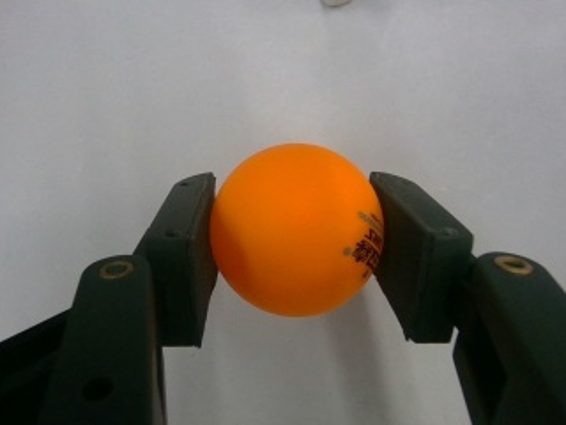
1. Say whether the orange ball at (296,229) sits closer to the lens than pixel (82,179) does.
yep
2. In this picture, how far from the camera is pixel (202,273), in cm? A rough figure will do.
8 centimetres
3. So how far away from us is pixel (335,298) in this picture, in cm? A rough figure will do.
9 centimetres
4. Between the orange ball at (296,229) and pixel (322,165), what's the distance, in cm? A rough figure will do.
2 centimetres
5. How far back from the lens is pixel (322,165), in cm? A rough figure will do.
9 centimetres
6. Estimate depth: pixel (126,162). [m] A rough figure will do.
0.15 metres
